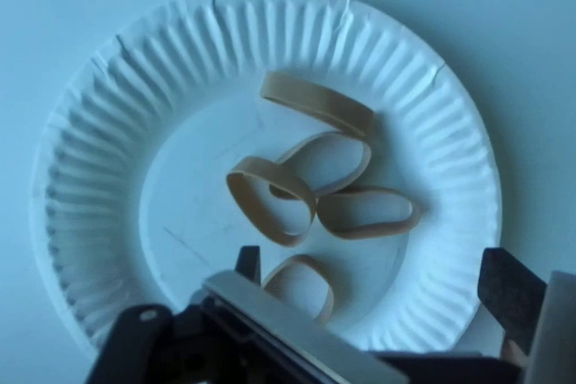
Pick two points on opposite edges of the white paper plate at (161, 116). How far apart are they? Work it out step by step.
True size ≈ 22.8 cm
Opposite edges: (33, 178), (497, 173)
Size in the image = sqrt((497 - 33)^2 + (178 - 173)^2) = 464 px
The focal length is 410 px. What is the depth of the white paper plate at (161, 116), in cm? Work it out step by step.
Distance = focal length * true size / size in the image = 410 * 22.8 / 464 = 20.1 cm
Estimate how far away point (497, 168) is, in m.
0.223
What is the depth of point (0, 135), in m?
0.201
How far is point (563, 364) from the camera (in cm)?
8.3
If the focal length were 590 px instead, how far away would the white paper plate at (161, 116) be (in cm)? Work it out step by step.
Distance = focal length * true size / size in the image = 590 * 22.8 / 464 = 29.0 cm
